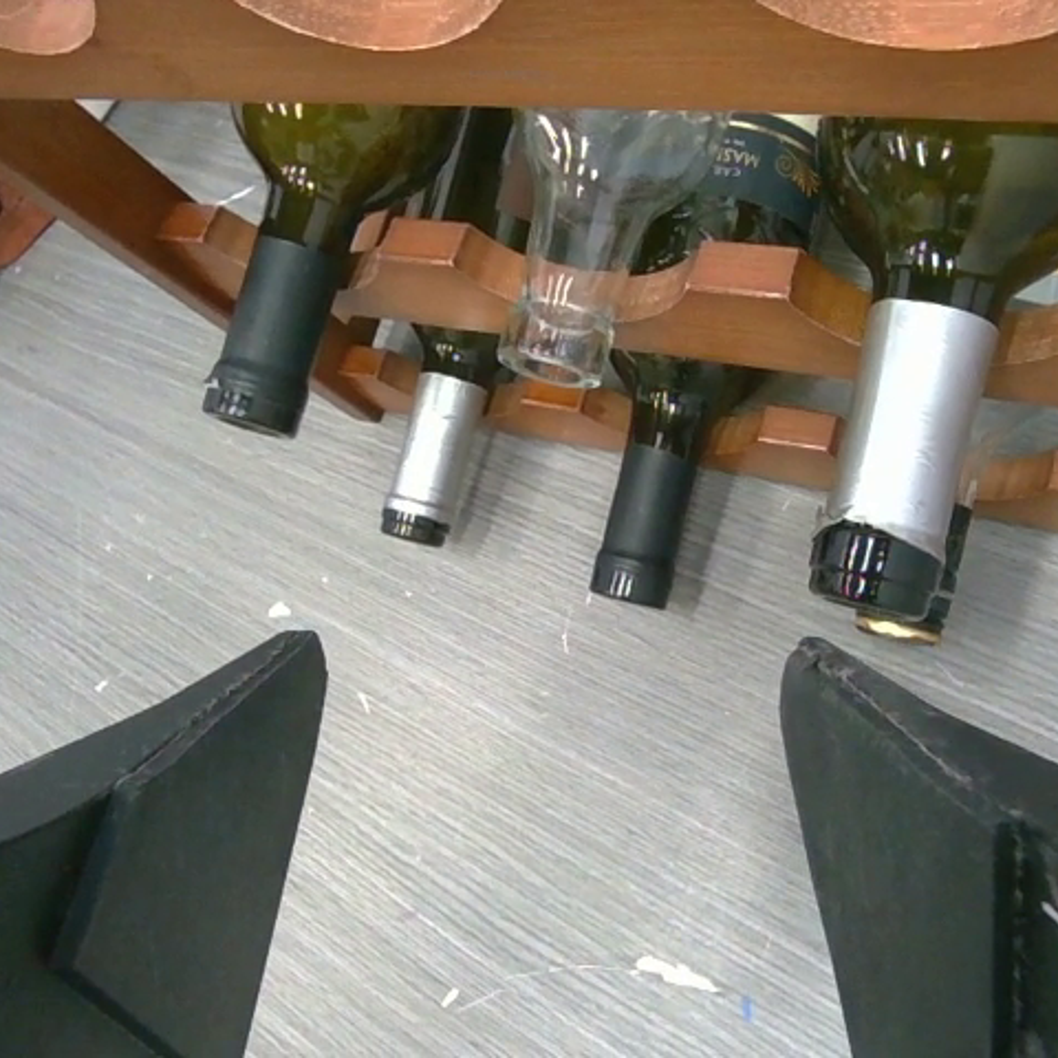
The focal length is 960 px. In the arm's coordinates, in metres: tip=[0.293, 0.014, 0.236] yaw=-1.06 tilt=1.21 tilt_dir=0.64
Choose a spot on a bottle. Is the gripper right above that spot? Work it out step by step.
Bottle: at (351, 155)
Where the gripper would land: (744, 769)
Error right in the picture ≈ -0.085 m
Error up in the picture ≈ 0.170 m
Picture right, in the arm's axes = (cos(yaw), sin(yaw)) = (cos(-1.06), sin(-1.06)) = (0.489, -0.872)
Picture up, in the arm's axes = (-sin(yaw), cos(yaw)) = (0.872, 0.489)
Move = error right × picture right + error up × picture up = -0.085 × (0.489, -0.872) + 0.170 × (0.872, 0.489) = (0.107, 0.157) m
New position = tip + move = (0.293, 0.014) + (0.107, 0.157) = (0.400, 0.171) m
Distance to move = √(0.107² + 0.157²) = 0.190 m
Lined up (within 0.02 m)? 0.190 ≥ 0.02, so no
